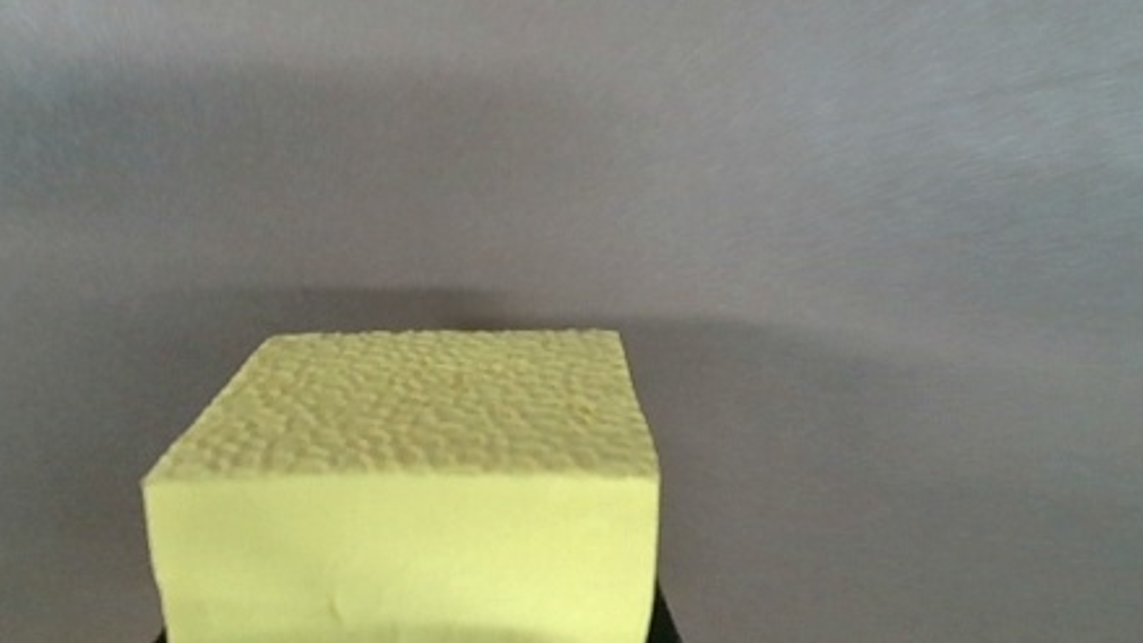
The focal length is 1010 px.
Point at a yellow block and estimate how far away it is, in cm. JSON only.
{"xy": [402, 527], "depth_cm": 11.5}
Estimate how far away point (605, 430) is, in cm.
13.3
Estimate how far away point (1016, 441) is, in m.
0.210
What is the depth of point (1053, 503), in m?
0.211
